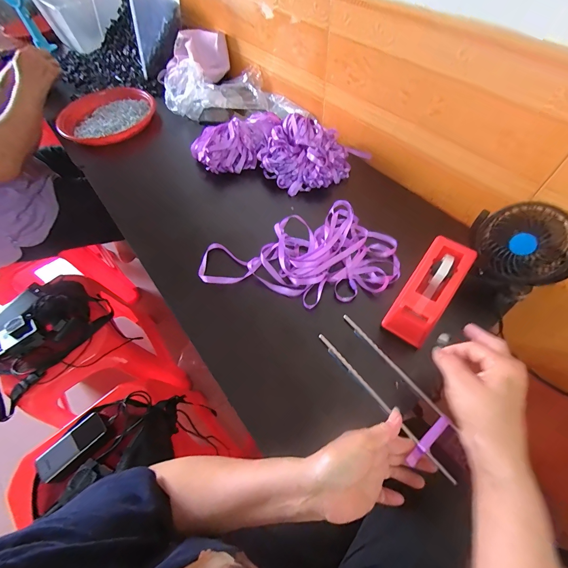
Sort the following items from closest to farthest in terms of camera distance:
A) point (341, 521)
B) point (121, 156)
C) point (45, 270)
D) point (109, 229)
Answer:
point (341, 521) → point (121, 156) → point (109, 229) → point (45, 270)

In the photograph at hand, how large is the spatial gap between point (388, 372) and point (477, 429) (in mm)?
135

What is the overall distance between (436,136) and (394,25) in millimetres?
183

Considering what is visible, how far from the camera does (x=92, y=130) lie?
0.750 metres

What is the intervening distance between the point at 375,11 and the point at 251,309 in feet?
1.706

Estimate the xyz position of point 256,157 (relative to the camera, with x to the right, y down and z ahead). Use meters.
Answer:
(-0.058, -0.269, 0.632)

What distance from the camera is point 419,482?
1.161ft

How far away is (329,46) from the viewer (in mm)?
571

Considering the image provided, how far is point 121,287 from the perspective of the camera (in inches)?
55.70

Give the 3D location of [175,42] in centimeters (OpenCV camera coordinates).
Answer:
(-30.0, -66.6, 81.7)

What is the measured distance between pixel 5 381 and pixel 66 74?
90.7cm

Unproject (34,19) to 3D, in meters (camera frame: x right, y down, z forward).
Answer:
(-0.844, -0.896, 1.002)

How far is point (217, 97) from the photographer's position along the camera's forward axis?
0.799m

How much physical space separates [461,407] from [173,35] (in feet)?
3.532

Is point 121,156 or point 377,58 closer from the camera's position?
point 377,58

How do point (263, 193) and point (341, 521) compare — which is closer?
point (341, 521)

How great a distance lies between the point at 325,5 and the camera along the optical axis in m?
0.543

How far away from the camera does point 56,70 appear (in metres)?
0.848

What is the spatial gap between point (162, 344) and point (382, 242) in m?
1.057

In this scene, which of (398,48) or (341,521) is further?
(398,48)

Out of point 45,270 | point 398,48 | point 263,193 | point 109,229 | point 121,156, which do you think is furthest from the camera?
point 45,270

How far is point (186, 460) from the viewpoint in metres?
0.369

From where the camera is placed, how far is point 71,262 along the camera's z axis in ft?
4.109
